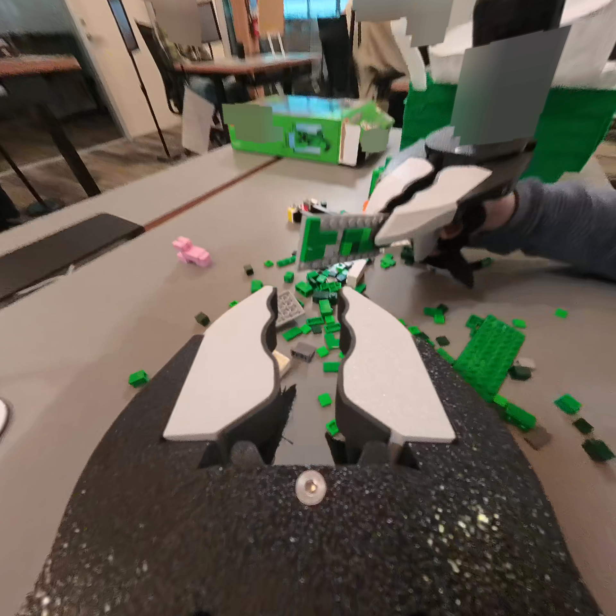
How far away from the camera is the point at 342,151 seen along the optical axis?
0.50 metres

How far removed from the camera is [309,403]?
0.621ft

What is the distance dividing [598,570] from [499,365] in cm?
11.4

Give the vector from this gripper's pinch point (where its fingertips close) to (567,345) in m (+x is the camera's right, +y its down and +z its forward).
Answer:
(0.221, 0.041, 0.077)

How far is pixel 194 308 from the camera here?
0.26 meters

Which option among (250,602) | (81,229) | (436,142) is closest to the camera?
(250,602)

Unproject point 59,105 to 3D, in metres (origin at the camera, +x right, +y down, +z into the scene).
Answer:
(-2.663, -2.171, 2.770)

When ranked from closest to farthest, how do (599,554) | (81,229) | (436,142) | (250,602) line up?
(250,602), (599,554), (436,142), (81,229)

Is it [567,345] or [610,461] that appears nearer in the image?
[610,461]

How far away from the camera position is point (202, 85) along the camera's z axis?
7.401 feet

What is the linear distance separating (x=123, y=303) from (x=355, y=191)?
378 millimetres

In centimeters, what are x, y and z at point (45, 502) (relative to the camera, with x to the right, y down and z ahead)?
(-15.3, 11.3, 15.0)

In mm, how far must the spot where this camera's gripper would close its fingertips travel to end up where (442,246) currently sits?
148

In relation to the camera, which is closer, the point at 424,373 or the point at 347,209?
the point at 424,373

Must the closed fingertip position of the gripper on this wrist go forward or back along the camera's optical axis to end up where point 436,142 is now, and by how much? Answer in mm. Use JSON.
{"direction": "forward", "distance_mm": 68}

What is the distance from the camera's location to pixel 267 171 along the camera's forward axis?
51.5 centimetres

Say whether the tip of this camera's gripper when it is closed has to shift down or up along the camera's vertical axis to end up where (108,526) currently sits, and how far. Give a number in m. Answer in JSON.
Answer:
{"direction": "down", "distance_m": 0.049}

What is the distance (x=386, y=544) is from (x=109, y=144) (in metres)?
4.41

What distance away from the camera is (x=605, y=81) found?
0.34 meters

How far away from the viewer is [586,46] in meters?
0.31

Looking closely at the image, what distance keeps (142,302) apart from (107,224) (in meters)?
0.20

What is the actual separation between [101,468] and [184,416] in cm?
1.8

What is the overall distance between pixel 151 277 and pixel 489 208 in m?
0.34

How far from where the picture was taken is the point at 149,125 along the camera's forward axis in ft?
11.23

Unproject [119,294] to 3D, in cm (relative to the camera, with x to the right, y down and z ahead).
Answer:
(-19.9, -1.4, 27.3)

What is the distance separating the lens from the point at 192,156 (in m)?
2.77

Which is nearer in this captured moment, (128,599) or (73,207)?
(128,599)
